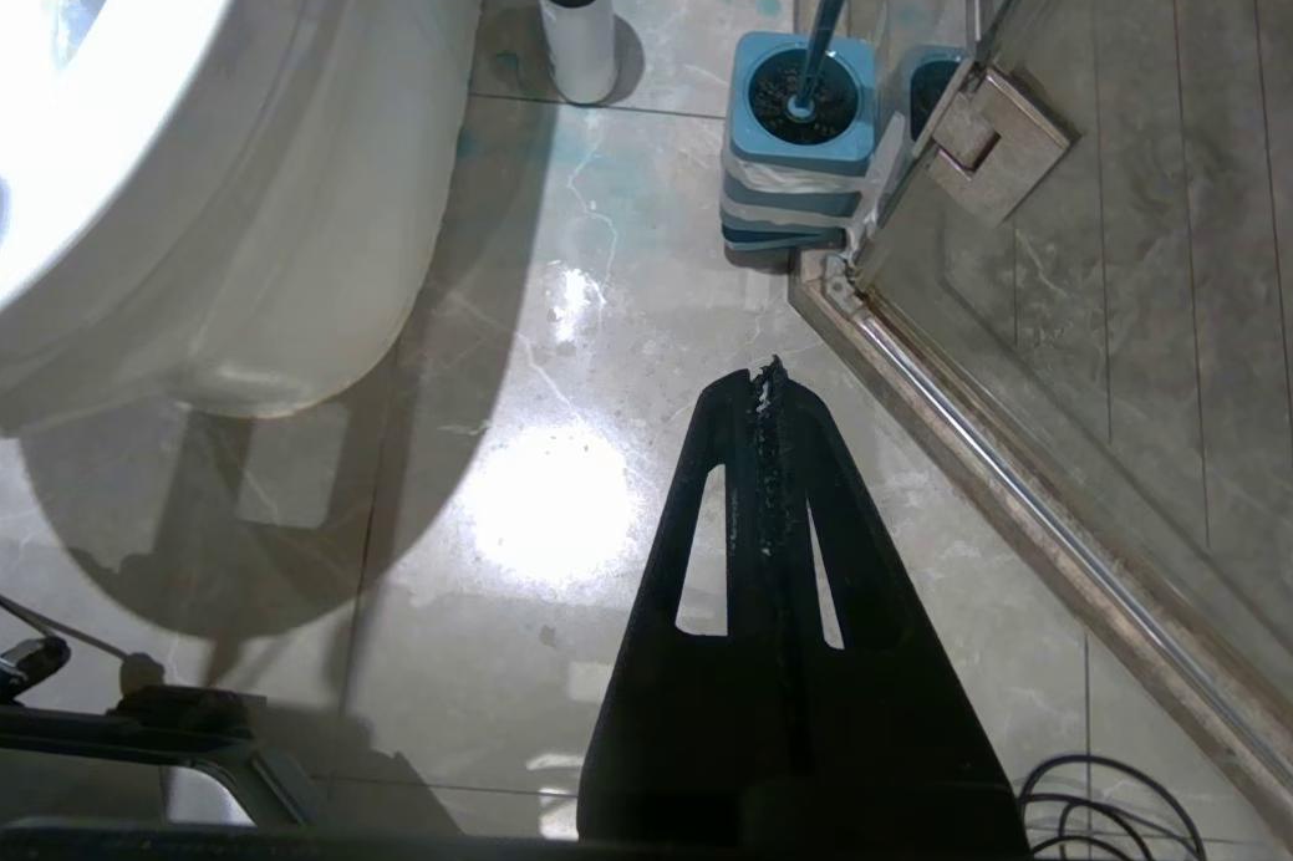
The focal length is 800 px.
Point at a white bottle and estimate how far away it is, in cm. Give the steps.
Position in the image: (580, 40)
Edges: (547, 48), (614, 44)
Apparent size = √((614 − 547)² + (48 − 44)²) = 67 px
True size ≈ 5.6 cm
Depth = focal length × true size / apparent size = 800 × 5.6 / 67 = 66.9 cm
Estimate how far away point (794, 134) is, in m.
0.544
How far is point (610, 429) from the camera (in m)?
0.650
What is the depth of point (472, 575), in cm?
62.3
